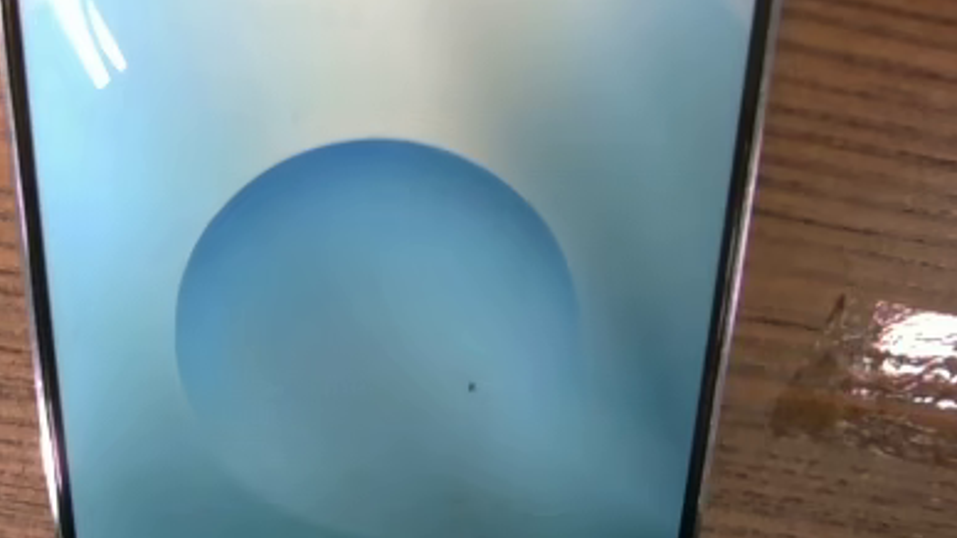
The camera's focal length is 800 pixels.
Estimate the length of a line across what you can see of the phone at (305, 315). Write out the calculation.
Actual span ≈ 6.6 cm
Edges: (33, 315), (731, 315)
Span in pixels = 731 - 33 = 698 px
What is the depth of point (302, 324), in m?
0.07
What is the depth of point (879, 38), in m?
0.08
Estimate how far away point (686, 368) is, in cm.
7.7
